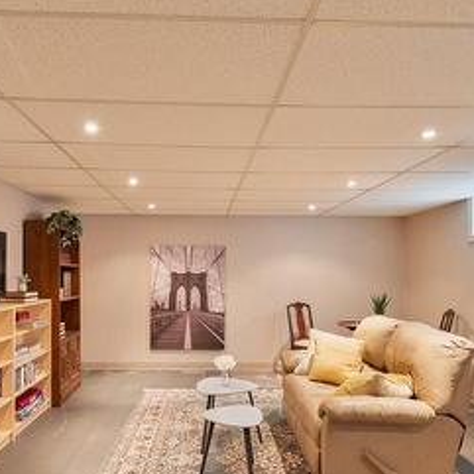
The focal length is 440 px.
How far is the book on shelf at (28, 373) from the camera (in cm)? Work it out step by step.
Endpoints: (37, 360), (16, 390)
Actual span ≈ 34.0 cm
Span in the image = √((37 − 16)² + (390 − 360)²) = 37 px
Distance = focal length × actual span ÷ span in the image = 440 × 34.0 ÷ 37 = 404.3 cm
